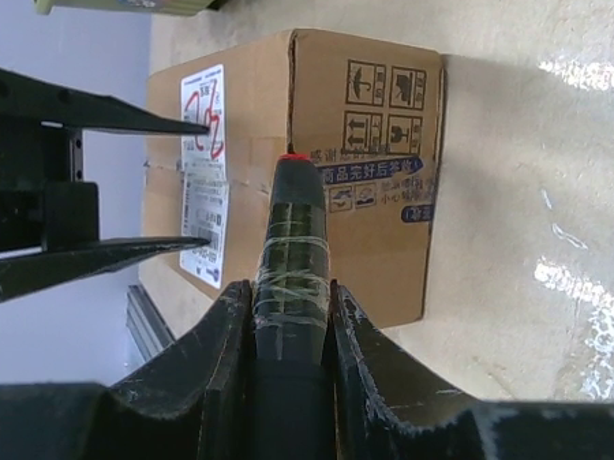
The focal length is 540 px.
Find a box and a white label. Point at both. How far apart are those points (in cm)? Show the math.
Box: at (356, 103), depth ~ 25.3 cm
White label: at (205, 191), depth ~ 33.0 cm
Gap in the image plane ~ 9.2 cm
Depth gap = 33.0 - 25.3 = 7.7 cm
Distance = sqrt(gap in the image plane**2 + depth gap**2) = sqrt(9.2**2 + 7.7**2) = 12.0 cm
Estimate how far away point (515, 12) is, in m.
0.24
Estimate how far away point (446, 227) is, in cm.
28.3
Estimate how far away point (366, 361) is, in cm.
9.0
